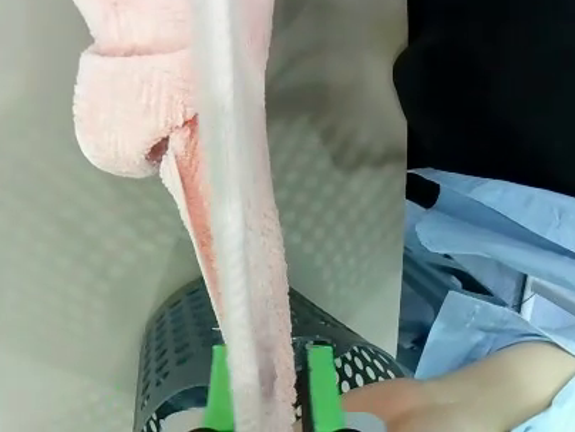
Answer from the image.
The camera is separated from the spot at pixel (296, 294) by 54 centimetres.
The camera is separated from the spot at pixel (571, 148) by 39 centimetres.
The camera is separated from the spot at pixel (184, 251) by 51 centimetres.
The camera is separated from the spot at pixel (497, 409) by 24 centimetres.
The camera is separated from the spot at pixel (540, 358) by 26 centimetres.
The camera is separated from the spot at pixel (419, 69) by 51 centimetres.
